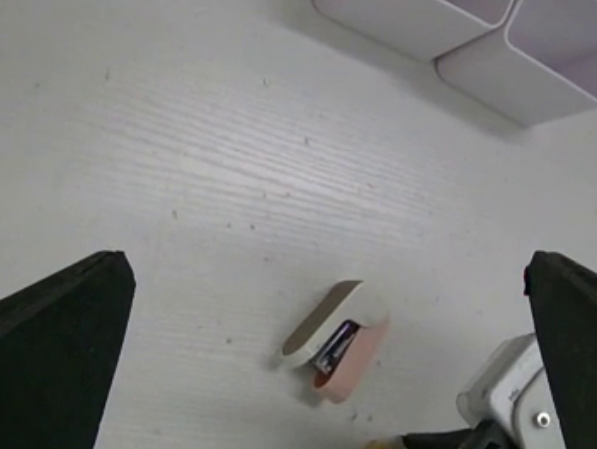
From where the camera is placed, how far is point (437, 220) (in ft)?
1.399

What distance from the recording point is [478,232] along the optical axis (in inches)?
17.28

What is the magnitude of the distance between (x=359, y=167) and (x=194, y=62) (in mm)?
116

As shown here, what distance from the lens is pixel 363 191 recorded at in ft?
1.332

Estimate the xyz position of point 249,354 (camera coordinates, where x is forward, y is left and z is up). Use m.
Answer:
(0.368, 0.026, -0.070)

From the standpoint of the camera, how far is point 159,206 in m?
0.356

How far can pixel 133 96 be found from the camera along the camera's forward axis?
35.7 centimetres

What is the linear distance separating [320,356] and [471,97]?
209 mm

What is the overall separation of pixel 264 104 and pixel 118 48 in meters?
0.085

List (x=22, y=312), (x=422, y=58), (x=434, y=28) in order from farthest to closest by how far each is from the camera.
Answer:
(x=422, y=58)
(x=434, y=28)
(x=22, y=312)

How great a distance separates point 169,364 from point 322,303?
0.090 metres

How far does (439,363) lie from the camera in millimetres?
416

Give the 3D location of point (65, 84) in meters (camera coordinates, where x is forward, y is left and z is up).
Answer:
(0.344, 0.117, 0.071)

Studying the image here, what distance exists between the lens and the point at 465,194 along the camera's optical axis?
17.22 inches

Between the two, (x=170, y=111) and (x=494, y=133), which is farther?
(x=494, y=133)

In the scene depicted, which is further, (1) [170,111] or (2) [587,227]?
(2) [587,227]

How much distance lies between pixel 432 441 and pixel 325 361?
7.4 centimetres

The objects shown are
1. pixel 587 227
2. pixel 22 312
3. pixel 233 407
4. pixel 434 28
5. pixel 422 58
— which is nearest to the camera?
pixel 22 312

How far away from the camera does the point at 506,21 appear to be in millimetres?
370

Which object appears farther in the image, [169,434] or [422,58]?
[422,58]

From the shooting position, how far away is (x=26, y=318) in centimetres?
10.8

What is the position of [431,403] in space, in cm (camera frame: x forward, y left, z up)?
(41.0, -8.2, -11.0)

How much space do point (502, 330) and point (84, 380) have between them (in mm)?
358
